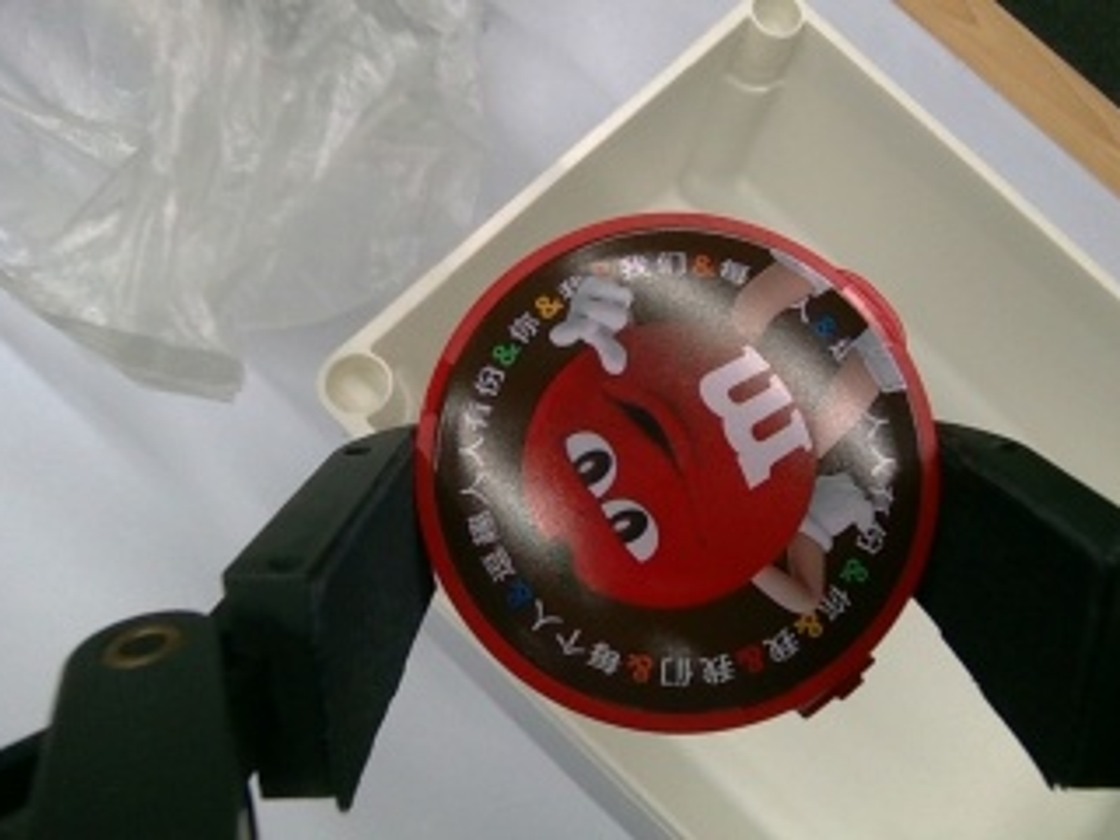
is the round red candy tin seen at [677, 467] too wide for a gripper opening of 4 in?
No.
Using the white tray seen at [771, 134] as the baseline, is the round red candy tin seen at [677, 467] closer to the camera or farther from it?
Closer.
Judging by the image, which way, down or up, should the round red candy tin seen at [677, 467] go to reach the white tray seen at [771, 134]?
Up.
